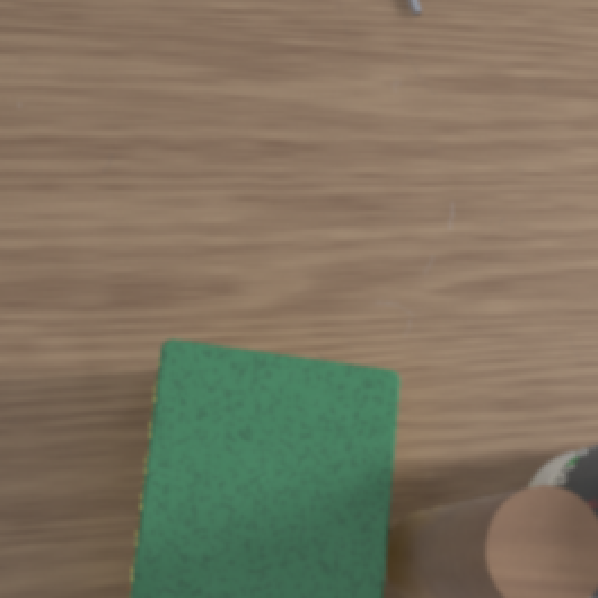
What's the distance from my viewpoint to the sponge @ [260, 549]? 24.5 centimetres.
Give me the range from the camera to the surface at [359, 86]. 33.0 centimetres.
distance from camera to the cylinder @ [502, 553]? 20.5 centimetres.
